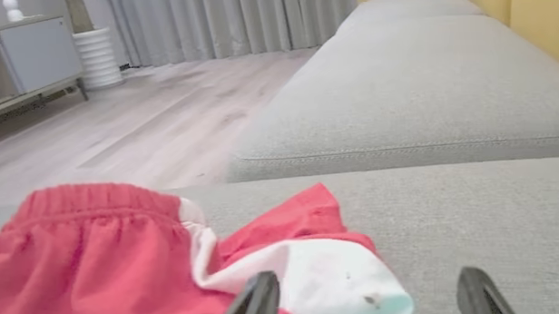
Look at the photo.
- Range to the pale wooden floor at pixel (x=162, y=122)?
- 232.1 centimeters
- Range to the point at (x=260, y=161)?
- 62.1 centimeters
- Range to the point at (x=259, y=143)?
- 64.9 centimeters
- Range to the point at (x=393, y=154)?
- 56.5 centimeters
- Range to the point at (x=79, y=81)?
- 316.0 centimeters
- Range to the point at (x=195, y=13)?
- 386.8 centimeters
